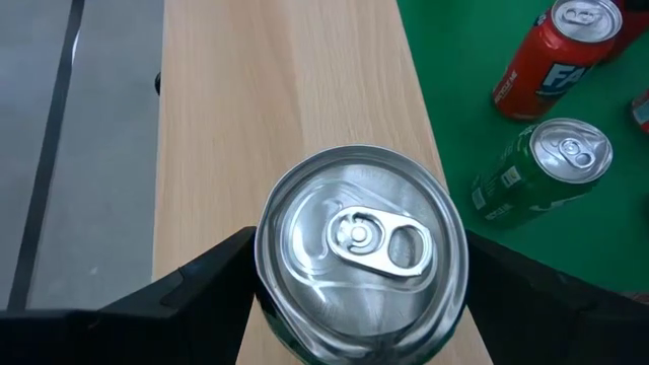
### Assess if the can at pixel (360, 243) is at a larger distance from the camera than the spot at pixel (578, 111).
No

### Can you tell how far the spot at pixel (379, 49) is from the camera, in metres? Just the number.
0.249

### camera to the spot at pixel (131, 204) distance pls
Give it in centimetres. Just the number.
130.0

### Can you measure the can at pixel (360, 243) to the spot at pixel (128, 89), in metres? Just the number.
1.731

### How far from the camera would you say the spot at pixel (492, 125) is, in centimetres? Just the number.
38.0

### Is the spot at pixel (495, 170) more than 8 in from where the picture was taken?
Yes

